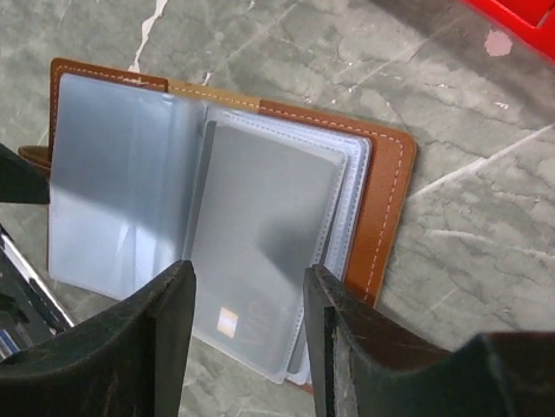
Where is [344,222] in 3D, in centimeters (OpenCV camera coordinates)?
(2.2, 0.5, 15.5)

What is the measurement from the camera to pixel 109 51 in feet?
0.678

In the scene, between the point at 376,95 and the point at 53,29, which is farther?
the point at 53,29

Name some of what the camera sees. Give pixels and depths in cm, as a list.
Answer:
- pale grey credit card (264,235): 16.9 cm

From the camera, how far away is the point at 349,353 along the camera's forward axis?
84 mm

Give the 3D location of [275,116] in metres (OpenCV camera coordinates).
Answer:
(-0.001, -0.032, 0.163)

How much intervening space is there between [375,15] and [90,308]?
0.200m

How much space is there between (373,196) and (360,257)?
0.071 ft

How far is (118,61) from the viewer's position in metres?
0.205

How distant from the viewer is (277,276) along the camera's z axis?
0.170 metres

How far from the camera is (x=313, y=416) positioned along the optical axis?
18.5 centimetres

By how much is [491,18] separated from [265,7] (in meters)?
0.085

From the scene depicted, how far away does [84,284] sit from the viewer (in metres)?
0.212

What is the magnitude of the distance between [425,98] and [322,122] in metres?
0.034

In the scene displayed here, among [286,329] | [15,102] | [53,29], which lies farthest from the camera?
[15,102]

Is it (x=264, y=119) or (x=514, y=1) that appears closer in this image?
(x=514, y=1)

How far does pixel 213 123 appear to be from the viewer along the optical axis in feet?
0.563

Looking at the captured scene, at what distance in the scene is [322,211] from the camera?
157mm
